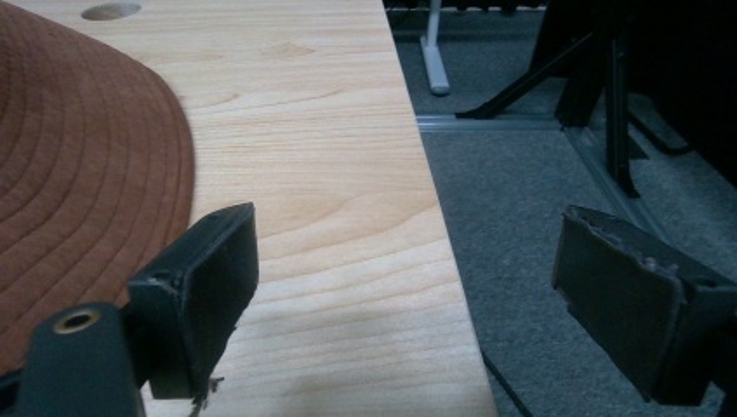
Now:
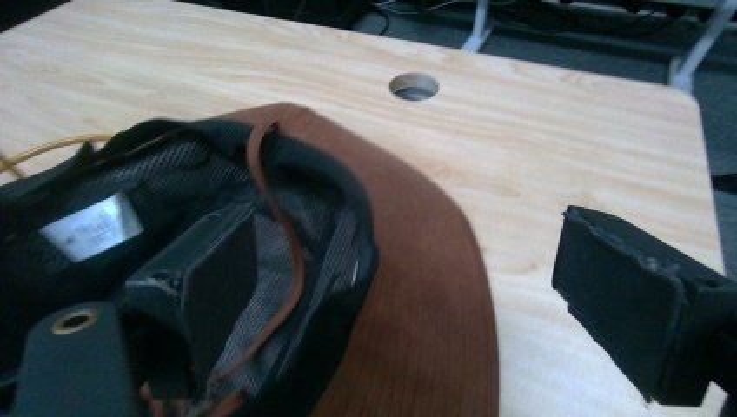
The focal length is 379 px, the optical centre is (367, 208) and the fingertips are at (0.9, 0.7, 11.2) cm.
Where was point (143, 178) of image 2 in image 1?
out of view
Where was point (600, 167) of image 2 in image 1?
[300, 27]
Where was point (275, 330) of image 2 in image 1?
out of view
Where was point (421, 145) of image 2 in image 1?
[117, 45]
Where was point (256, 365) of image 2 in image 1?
out of view
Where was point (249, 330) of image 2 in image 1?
out of view
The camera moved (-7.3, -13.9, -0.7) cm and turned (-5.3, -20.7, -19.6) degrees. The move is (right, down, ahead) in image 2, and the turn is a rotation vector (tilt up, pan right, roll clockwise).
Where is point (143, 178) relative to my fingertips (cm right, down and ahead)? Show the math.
Match in image 1: out of view, so can't triangulate
Estimated depth ~ 21.9 cm
Right of the camera ~ -13.1 cm
Down from the camera ~ -1.8 cm
From the fingertips = (right, down, depth) - fingertips = (-13.1, -1.8, 21.9) - (0.9, 0.7, 11.2) = (-14.0, -2.5, 10.7) cm
Between the fingers? no
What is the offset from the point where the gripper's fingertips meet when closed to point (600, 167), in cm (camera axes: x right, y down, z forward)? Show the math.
Match in image 1: (300, 27)
Lens distortion: small
Corrected for the turn = (300, 27) rotated by (5.3, 20.7, 19.6) degrees = (513, -13)
Shift in y = -13 - 167 = -180 px
Pixels from centre = -13 - 208 = -221 px
Depth = (focal length * move down - pixels from centre * move ahead) / shift = (379 * (-13.9) - (-221) * (-0.7)) / (-180) = (-5268.1 - 154.7) / (-180) = -5422.8 / (-180) = 30.1 cm
Right of the camera = (x - centre x) * depth / focal length = (600 - 367) * 30.1 / 379 = 18.5 cm
Down from the camera = (y - centre y) * depth / focal length = (167 - 208) * 30.1 / 379 = -3.3 cm
From the fingertips = (right, down, depth) - fingertips = (18.5, -3.3, 30.1) - (0.9, 0.7, 11.2) = (17.6, -4.0, 18.9) cm
Between the fingers? no
